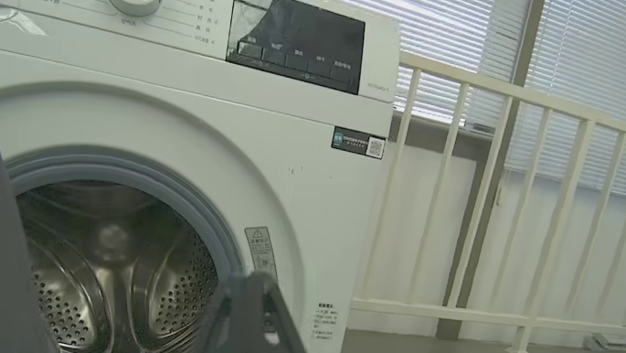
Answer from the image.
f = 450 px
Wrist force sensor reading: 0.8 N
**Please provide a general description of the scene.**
A white front-loading appliance with a perforated metal drum stands in the foreground, with a dial and a dark display panel along its top. To its right is a pale railing, with window blinds behind it. Dark parts of what appears to be a gripper are visible at the lower edge of the photo.

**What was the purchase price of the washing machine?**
The purchase price cannot be determined from the photo.

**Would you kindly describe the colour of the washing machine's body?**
It is white.

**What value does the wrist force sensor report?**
The wrist force sensor reports 0.8 N.

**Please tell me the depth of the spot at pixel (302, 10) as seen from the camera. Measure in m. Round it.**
Somewhere near 0.5 meters.

